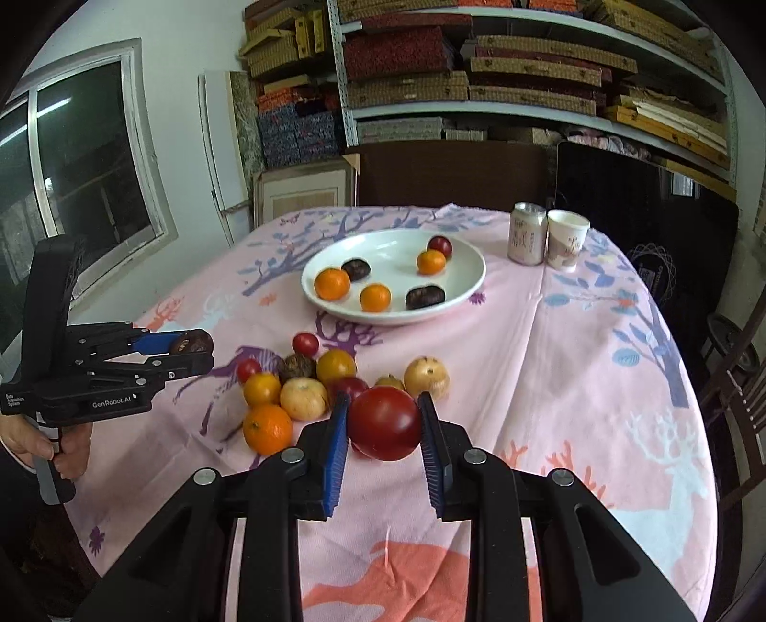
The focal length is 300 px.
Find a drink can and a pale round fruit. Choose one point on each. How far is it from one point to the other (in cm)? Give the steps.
Drink can: pixel (527, 234), depth ≈ 40.1 cm
Pale round fruit: pixel (426, 372), depth ≈ 24.9 cm
Offset in the image plane ≈ 25.8 cm
Depth offset = 40.1 - 24.9 = 15.2 cm
Straight-line distance = √(offset in the image plane² + depth offset²) = √(25.8² + 15.2²) = 29.9 cm
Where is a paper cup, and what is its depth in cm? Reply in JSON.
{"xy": [568, 227], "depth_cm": 35.6}
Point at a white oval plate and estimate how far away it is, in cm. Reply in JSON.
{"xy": [392, 251], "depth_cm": 48.6}
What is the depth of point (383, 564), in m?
0.149
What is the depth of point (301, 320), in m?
0.372
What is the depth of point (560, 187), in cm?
86.2
